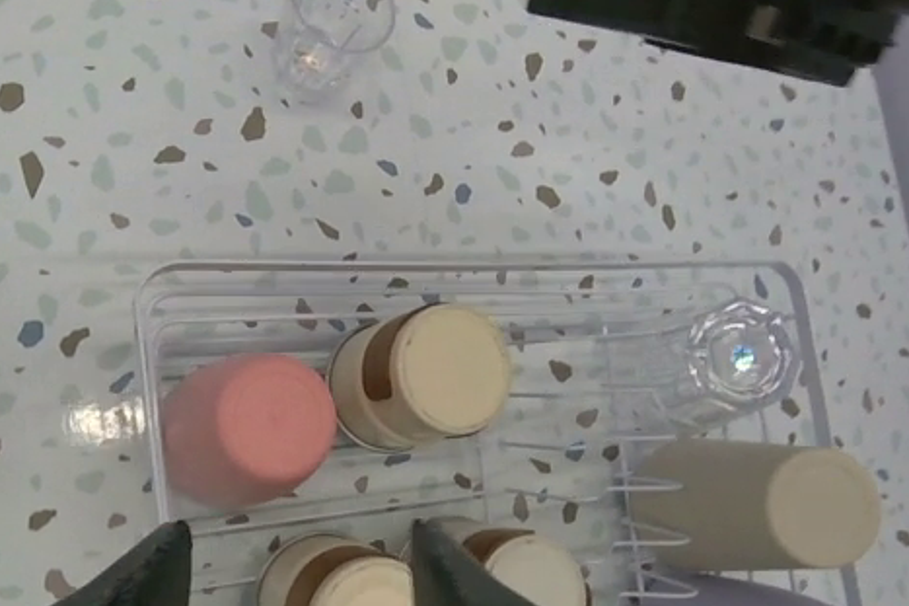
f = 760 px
1. In this wrist-cam shot, is the coral-pink cup @ (x=248, y=423) right of the fingers? Answer in JSON.
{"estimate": false}
2. After a 6 inches push forward along its pointing axis, is the end effector still shy of the coral-pink cup @ (x=248, y=423)? Answer in JSON.
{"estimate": false}
3. Quick one: lateral offset from the jaws to the beige cup @ (x=763, y=507) in inches? Answer in JSON. Count right as positive.
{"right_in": 8.6}
